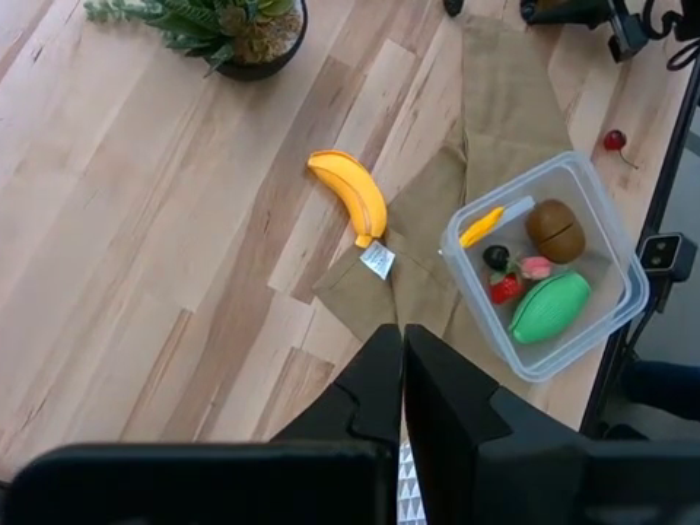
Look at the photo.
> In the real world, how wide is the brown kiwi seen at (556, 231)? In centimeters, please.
roughly 4.8 cm
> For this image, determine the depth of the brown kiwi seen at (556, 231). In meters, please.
roughly 0.461 m
